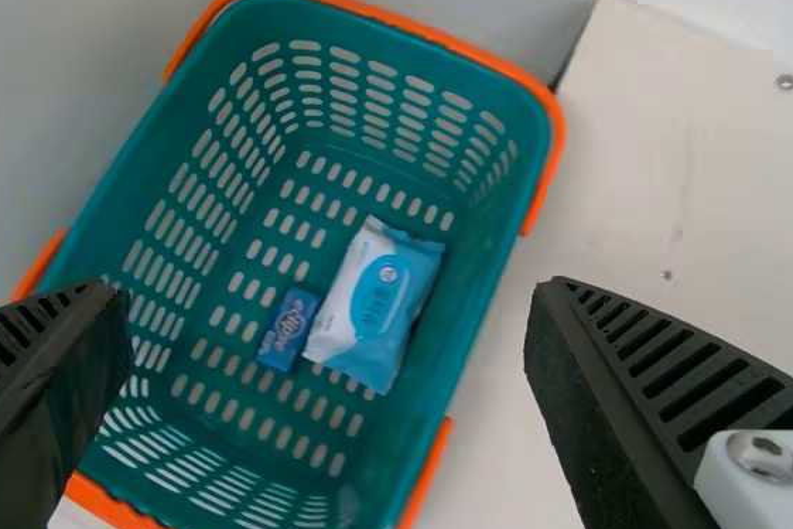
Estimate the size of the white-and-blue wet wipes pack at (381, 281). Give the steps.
Actual size ≈ 14.4 cm
Edge pixels: (345, 373), (401, 231)
Apparent size = √((401 − 345)² + (373 − 231)²) = 153 px
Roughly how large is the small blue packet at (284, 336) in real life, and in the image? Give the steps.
Actual size ≈ 7.3 cm
Edge pixels: (272, 366), (303, 292)
Apparent size = √((303 − 272)² + (366 − 292)²) = 80 px
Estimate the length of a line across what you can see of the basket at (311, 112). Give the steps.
Actual size ≈ 25.4 cm
Edge pixels: (85, 208), (463, 359)
Apparent size = √((463 − 85)² + (359 − 208)²) = 407 px
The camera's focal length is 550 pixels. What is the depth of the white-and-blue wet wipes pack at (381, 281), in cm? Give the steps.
Distance from the camera = focal length × actual size / apparent size = 550 × 14.4 / 153 = 51.8 cm
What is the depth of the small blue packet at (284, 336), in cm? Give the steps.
Distance from the camera = focal length × actual size / apparent size = 550 × 7.3 / 80 = 50.2 cm
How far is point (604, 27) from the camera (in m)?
0.47
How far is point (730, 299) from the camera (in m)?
0.40
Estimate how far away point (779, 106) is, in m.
0.45
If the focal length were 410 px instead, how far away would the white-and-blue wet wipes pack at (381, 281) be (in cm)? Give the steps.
Distance from the camera = focal length × actual size / apparent size = 410 × 14.4 / 153 = 38.6 cm
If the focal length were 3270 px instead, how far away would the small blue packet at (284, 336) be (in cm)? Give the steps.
Distance from the camera = focal length × actual size / apparent size = 3270 × 7.3 / 80 = 298.4 cm
